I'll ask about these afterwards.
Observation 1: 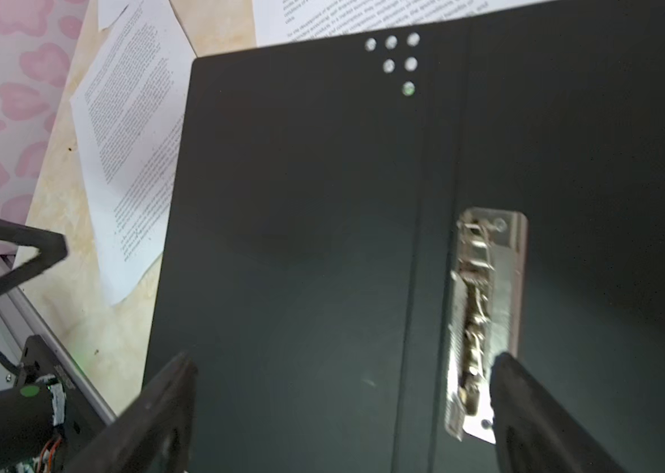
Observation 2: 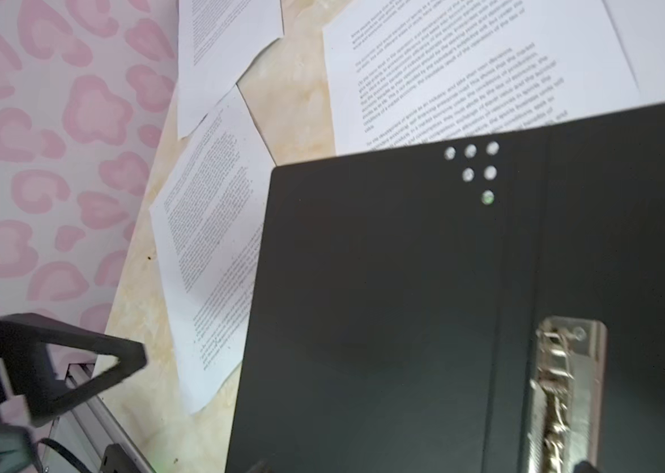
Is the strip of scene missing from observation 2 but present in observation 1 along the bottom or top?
bottom
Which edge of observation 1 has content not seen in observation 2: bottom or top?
bottom
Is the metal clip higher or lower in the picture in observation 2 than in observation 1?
lower
